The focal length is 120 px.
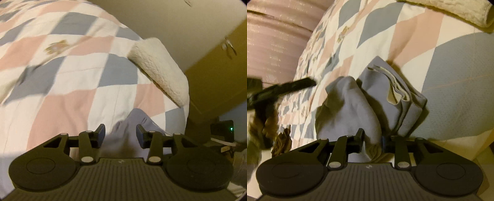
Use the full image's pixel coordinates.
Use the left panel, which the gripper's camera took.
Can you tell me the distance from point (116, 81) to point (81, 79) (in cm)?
9.9

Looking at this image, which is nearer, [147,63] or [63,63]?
[63,63]

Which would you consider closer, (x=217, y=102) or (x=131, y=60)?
(x=131, y=60)

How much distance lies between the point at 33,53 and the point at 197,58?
145.4 centimetres

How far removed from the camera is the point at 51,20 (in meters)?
0.292

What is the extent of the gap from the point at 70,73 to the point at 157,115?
0.934ft

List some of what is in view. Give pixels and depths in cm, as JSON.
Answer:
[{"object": "bed quilt", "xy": [64, 86], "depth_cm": 26.5}, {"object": "cream fleece blanket", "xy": [162, 73], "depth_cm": 37.2}]

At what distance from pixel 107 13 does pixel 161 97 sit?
0.502 meters

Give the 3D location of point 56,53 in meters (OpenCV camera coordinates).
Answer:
(-0.200, -0.141, 0.294)

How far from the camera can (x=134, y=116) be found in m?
0.272

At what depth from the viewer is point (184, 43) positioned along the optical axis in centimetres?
105.6

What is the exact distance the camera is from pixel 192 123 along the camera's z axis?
4.666 ft

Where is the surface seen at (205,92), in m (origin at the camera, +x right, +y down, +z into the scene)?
(0.930, -0.070, 1.031)

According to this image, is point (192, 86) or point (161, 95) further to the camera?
point (192, 86)

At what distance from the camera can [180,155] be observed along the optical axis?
6.1 centimetres

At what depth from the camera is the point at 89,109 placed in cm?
26.7

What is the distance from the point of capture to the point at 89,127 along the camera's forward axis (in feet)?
0.816

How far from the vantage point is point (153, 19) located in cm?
106.7
